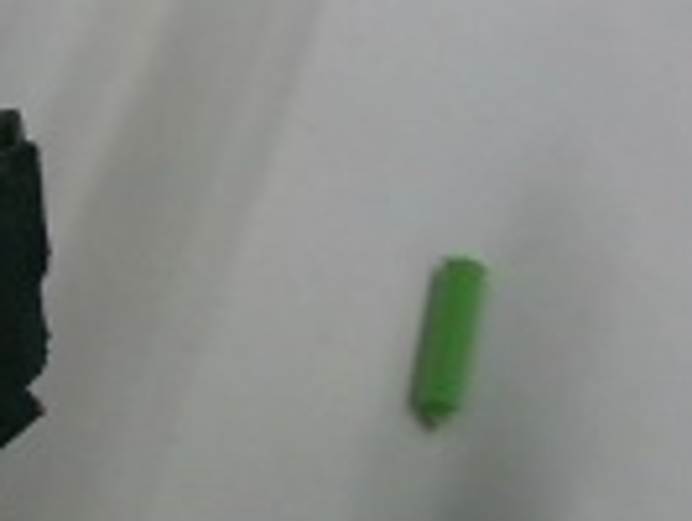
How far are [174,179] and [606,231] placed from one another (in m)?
0.073

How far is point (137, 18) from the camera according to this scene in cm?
20.0

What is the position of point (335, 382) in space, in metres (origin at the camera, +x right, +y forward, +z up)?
(-0.001, 0.179, -0.018)

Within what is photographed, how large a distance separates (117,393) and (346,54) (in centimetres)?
6.9

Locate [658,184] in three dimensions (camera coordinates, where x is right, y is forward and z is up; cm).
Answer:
(5.5, 19.3, 1.3)

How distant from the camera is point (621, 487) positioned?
0.175 metres

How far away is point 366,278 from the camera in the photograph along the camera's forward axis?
7.28 inches

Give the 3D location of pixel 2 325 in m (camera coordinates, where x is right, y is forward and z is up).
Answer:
(-0.026, 0.089, -0.005)

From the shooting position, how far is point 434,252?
0.614 feet

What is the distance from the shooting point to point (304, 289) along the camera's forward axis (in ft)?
0.603

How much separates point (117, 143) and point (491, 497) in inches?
3.27

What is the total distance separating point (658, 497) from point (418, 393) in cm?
4.0

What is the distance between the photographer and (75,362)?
0.178m

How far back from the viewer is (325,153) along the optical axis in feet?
0.631

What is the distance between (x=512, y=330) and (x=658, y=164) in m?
0.041

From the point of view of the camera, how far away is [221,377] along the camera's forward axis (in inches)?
7.02

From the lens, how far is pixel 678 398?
0.180 meters

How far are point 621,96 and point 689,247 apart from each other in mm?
30
